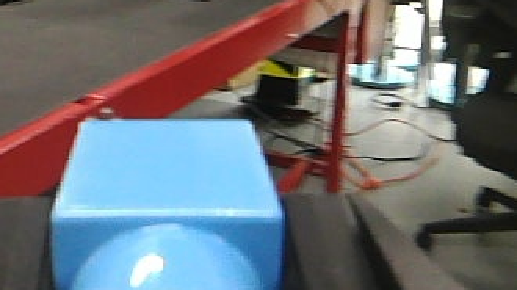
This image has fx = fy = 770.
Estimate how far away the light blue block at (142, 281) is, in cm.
9.8
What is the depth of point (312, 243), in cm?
9.9
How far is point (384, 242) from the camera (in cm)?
9.7
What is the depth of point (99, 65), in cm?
128.4
